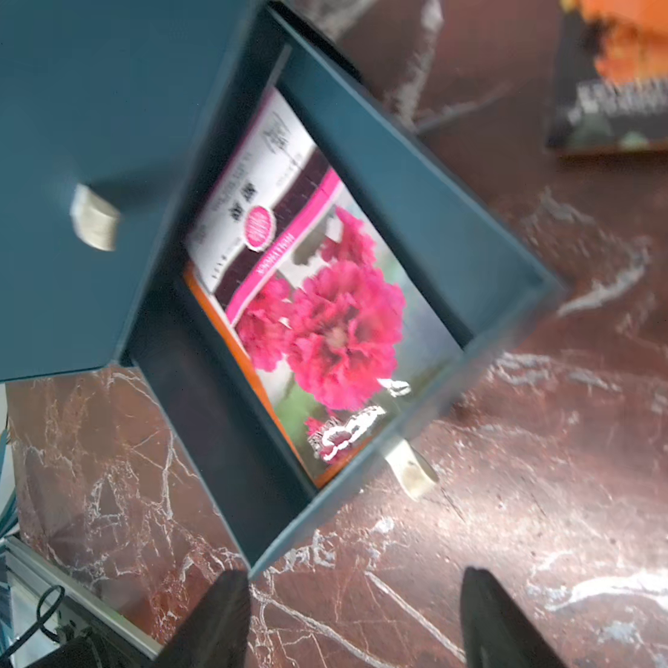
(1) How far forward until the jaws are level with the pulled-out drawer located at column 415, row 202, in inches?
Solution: 5.8 in
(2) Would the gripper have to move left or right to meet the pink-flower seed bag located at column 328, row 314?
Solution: Left
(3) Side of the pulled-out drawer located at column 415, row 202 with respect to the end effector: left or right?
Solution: Right
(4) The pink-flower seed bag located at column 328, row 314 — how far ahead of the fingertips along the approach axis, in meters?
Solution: 0.148 m
